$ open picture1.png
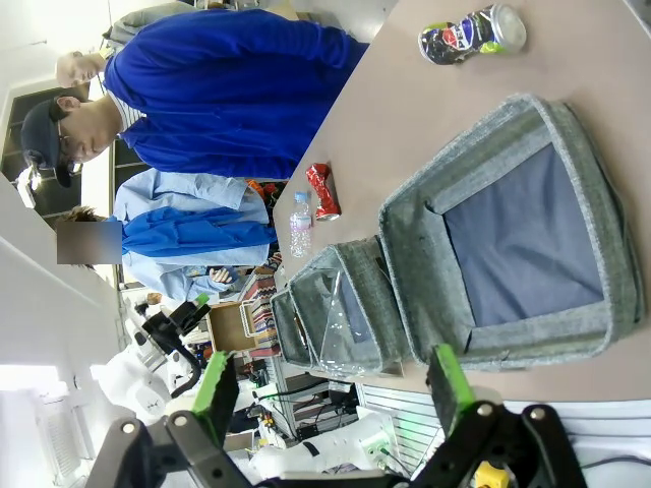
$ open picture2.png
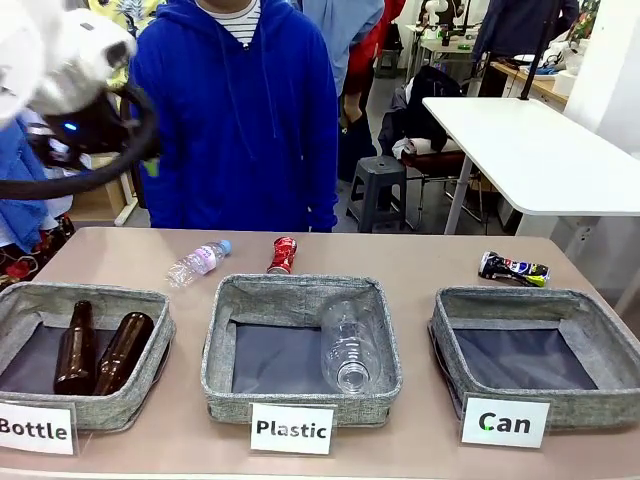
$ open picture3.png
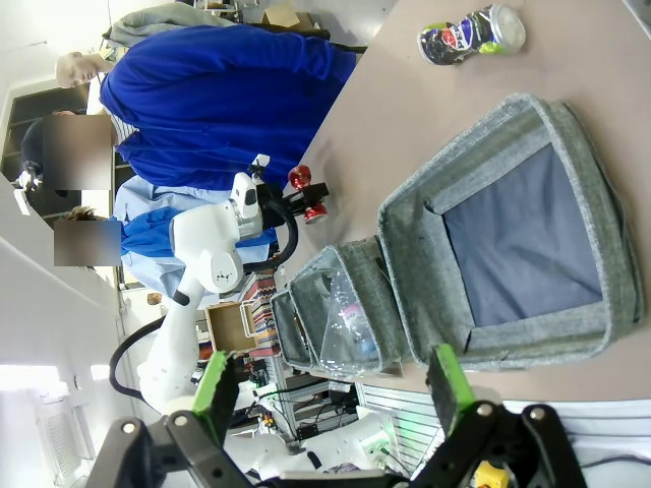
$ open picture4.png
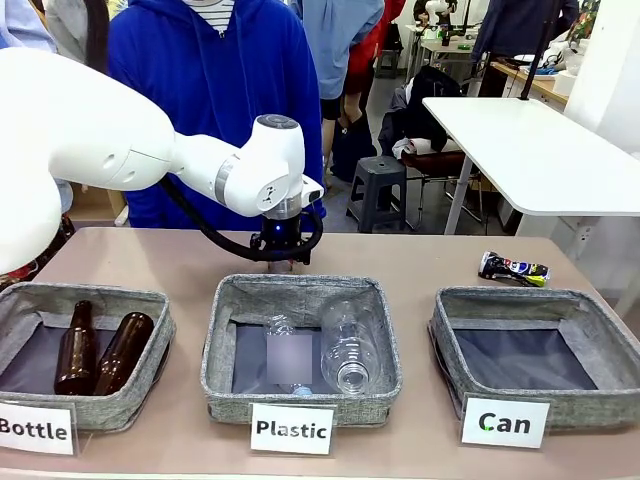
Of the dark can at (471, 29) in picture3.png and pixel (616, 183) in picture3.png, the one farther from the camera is the dark can at (471, 29) in picture3.png.
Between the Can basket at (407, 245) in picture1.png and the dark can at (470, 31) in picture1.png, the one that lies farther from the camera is the Can basket.
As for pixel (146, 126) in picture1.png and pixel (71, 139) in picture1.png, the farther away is pixel (146, 126) in picture1.png.
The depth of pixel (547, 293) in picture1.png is 13 in.
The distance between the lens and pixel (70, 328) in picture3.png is 121 in.
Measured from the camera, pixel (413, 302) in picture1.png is 19 in away.
